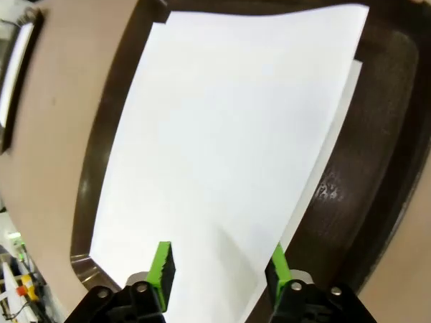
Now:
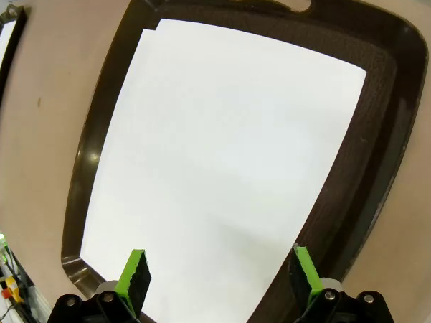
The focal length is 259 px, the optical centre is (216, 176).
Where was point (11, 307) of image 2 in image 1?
[26, 304]
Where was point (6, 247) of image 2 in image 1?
[23, 245]
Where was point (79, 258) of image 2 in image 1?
[88, 257]
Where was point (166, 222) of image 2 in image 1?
[174, 222]
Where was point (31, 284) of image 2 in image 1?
[45, 283]
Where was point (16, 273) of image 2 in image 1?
[32, 271]
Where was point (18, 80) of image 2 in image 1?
[35, 80]
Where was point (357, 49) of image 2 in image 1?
[375, 34]
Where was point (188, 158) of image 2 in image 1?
[198, 154]
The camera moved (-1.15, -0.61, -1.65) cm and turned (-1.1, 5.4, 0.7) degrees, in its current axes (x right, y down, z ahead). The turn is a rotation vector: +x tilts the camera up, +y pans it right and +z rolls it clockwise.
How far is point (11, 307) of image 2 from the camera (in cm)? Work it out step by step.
Same point in image 1: (26, 304)
Lens distortion: too large to triangulate
Estimated depth ~ 74.9 cm
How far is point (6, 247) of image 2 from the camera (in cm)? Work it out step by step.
Same point in image 1: (23, 245)
Lens distortion: too large to triangulate
Estimated depth ~ 69.3 cm
